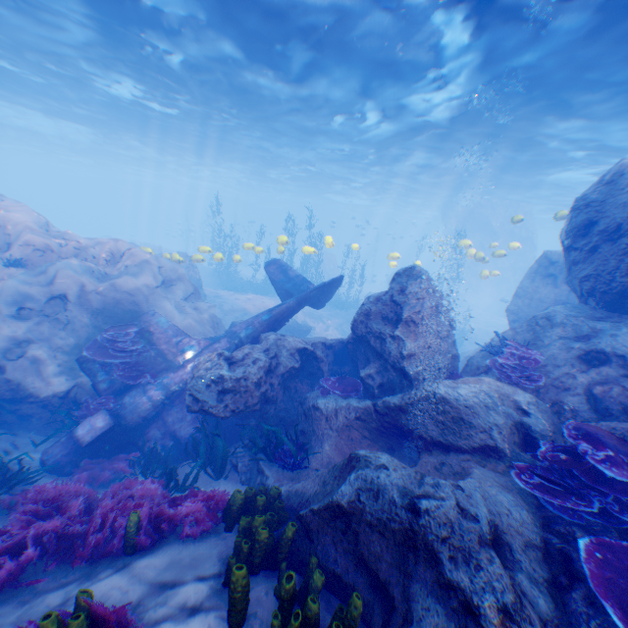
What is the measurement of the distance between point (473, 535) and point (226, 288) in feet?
84.8

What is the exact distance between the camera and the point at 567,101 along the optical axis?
13.5 meters

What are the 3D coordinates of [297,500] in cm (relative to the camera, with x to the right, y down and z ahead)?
(-26, 295, 496)

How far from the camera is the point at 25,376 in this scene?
8.43 m

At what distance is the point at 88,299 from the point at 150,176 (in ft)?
192

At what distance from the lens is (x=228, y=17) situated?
36.7 ft

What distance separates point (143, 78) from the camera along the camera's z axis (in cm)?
1708

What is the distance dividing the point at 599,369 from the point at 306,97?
1741cm

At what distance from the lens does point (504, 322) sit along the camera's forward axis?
32312mm

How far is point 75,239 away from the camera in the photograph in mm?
12695

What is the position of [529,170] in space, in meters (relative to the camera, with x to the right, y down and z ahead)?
(16.11, -10.75, 23.48)

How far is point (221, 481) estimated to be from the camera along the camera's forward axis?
285 inches

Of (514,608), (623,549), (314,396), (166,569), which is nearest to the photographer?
(514,608)

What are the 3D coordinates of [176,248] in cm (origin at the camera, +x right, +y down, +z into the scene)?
(-2759, -1306, 6284)

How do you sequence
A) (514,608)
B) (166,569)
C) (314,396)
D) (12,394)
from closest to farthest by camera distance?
1. (514,608)
2. (166,569)
3. (314,396)
4. (12,394)

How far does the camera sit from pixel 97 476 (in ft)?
24.2

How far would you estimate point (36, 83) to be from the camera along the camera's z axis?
20172mm

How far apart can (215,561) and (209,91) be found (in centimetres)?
2126

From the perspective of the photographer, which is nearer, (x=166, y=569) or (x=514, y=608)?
(x=514, y=608)

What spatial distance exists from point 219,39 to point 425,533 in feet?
55.8

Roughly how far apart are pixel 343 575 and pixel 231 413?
4250 millimetres

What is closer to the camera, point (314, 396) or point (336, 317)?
point (314, 396)

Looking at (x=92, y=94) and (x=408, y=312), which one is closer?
(x=408, y=312)
